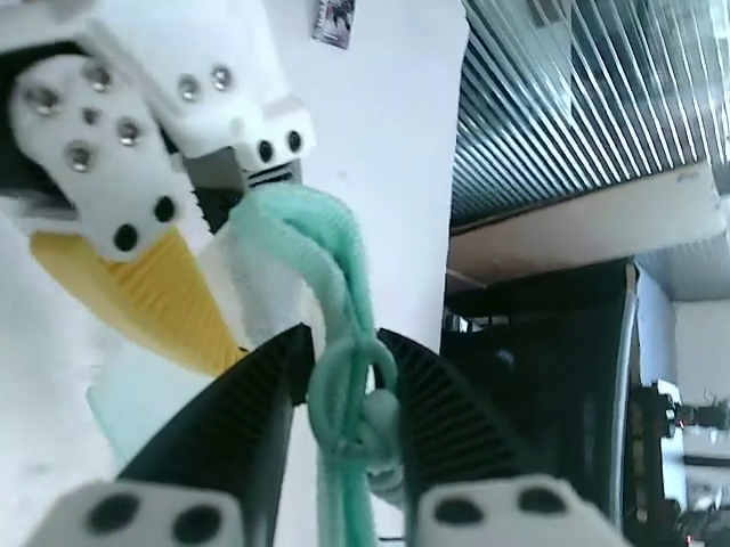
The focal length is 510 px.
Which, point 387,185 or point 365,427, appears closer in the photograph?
point 365,427

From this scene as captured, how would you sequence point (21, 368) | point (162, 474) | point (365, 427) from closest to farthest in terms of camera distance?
point (162, 474) < point (365, 427) < point (21, 368)

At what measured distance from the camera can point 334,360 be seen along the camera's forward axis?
122 mm

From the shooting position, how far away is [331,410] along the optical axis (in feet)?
0.392

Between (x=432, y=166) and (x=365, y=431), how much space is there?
527 mm

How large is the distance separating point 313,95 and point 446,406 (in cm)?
42.2

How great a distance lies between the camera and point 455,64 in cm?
68.3

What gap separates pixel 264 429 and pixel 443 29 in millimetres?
671

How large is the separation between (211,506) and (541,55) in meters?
0.897

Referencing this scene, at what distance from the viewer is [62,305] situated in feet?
0.973

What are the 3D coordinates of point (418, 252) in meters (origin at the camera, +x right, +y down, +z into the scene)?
(0.046, -0.024, 0.572)

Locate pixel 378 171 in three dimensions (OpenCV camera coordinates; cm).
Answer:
(0.2, -10.7, 53.3)

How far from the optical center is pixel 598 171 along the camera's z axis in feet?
3.566

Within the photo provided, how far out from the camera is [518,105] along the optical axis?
37.11 inches

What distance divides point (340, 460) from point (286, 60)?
0.412 meters

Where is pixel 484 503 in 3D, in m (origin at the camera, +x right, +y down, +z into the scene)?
(0.016, 0.034, 0.076)

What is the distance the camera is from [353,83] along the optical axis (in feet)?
1.698

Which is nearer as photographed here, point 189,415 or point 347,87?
point 189,415

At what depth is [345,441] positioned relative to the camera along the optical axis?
11.7cm

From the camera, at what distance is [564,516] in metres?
0.073

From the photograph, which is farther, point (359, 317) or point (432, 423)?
point (359, 317)

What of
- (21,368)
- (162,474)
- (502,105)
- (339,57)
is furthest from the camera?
(502,105)

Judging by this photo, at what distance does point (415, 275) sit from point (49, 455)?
14.62 inches
